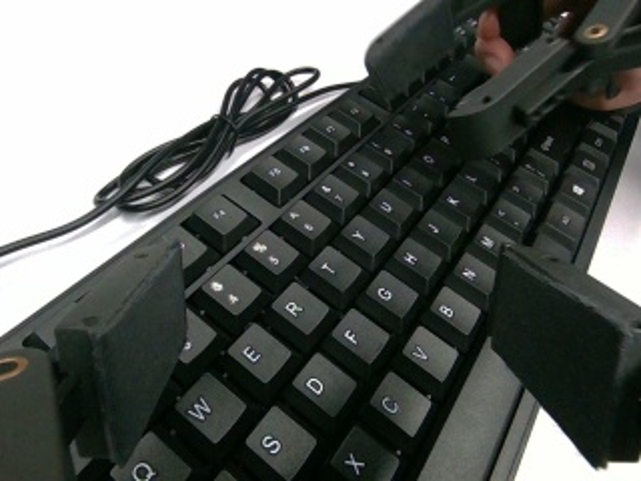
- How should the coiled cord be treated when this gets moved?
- Gently, without yanking or snagging it
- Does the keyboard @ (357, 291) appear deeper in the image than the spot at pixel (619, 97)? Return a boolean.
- false
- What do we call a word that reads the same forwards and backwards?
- It's called a palindrome.
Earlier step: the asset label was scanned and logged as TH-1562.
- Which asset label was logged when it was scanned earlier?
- The asset label was logged as TH-1562.
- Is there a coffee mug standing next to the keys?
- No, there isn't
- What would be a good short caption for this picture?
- Gripper jaws over a black keyboard
